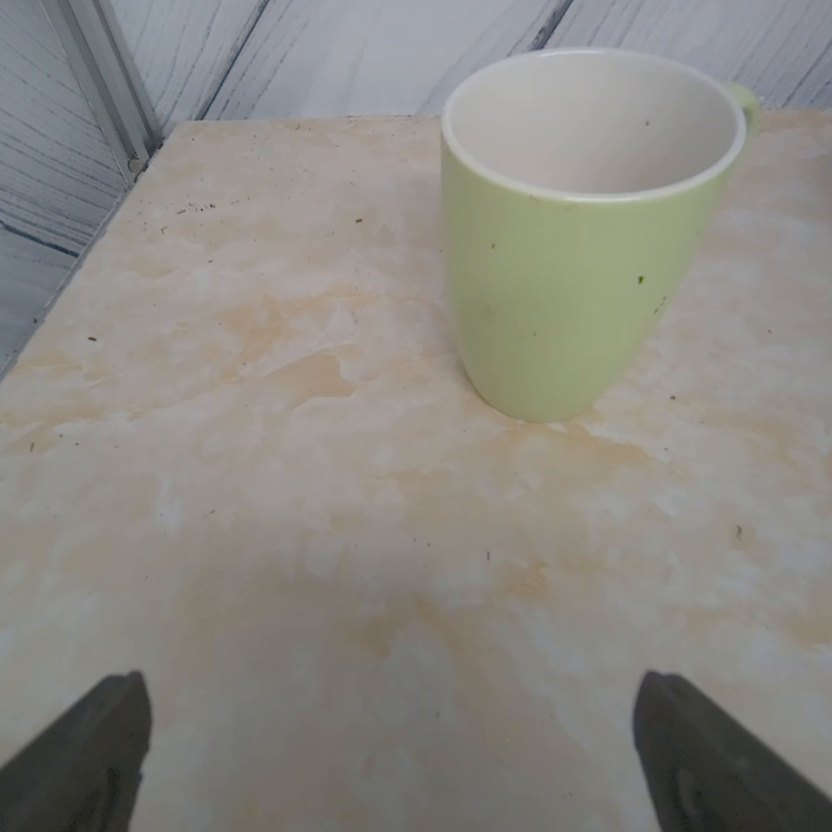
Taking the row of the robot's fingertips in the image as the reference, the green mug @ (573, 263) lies above it.
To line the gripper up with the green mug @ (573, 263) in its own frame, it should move 5 centimeters to the right and 5 centimeters up.
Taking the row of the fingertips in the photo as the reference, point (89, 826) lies below it.
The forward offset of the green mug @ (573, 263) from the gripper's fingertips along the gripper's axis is 7 centimeters.
